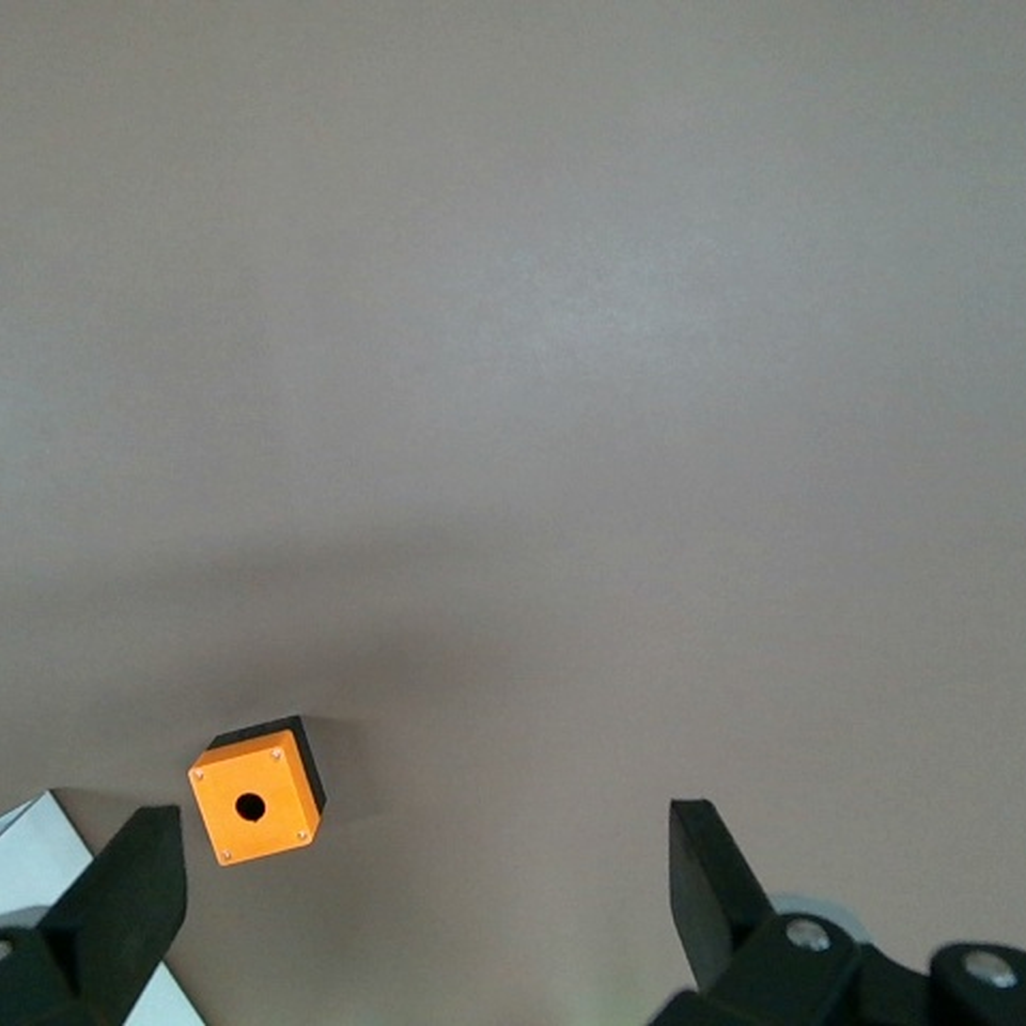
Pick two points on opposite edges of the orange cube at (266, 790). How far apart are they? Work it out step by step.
True size ≈ 8.5 cm
Opposite edges: (200, 808), (316, 778)
Apparent size = √((316 − 200)² + (808 − 778)²) = 120 px
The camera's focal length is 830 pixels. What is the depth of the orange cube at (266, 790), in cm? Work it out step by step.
Depth = focal length × true size ÷ apparent size = 830 × 8.5 ÷ 120 = 58.8 cm
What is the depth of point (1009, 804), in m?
0.667
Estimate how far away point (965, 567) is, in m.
0.639
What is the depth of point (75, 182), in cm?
59.6
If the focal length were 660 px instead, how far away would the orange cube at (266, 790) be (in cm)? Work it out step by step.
Depth = focal length × true size ÷ apparent size = 660 × 8.5 ÷ 120 = 46.8 cm
